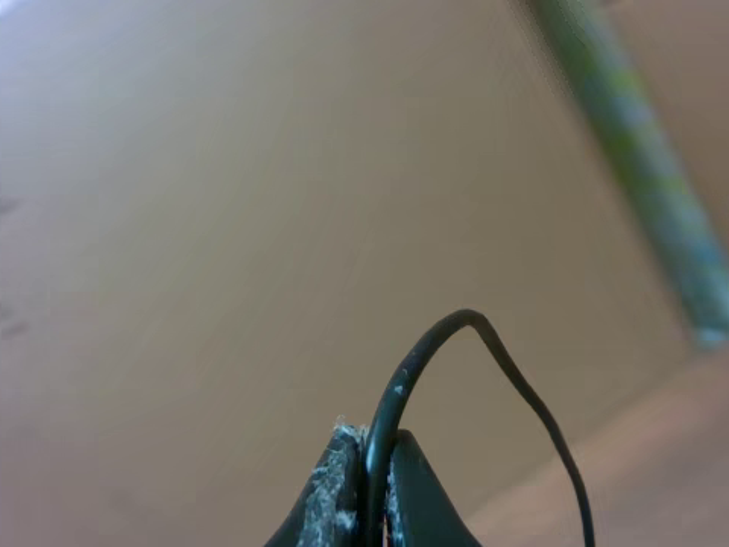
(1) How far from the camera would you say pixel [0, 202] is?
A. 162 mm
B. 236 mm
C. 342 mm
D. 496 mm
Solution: D
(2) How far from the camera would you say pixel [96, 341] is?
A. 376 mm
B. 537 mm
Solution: B
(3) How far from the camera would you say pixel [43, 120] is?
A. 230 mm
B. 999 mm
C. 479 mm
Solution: C
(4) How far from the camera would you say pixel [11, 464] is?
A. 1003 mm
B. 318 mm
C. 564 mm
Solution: C
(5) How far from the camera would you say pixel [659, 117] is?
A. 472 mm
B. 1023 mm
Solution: A
